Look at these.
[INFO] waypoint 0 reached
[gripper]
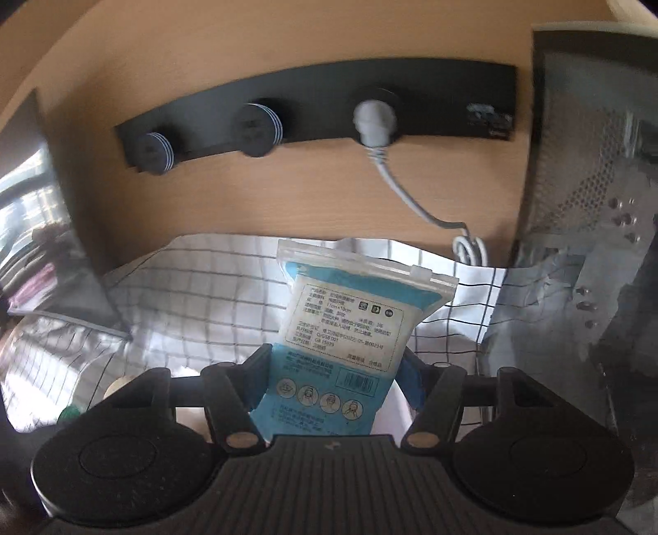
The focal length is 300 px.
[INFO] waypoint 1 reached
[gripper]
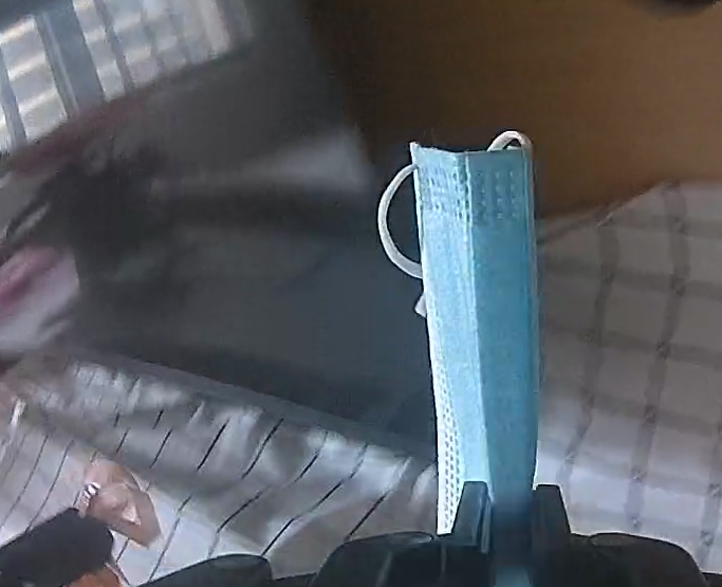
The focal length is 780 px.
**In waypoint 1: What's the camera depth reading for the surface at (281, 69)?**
13.3 inches

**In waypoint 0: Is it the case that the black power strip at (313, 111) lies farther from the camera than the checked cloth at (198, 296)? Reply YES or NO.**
NO

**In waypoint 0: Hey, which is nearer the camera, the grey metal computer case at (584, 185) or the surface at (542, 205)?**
The grey metal computer case at (584, 185)

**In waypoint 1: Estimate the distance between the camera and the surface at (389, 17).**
17.5 inches

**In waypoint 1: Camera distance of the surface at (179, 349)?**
23.0 inches

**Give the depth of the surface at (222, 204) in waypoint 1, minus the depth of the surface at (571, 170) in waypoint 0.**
8.1 inches

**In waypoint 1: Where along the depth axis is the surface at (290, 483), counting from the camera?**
23.8 inches

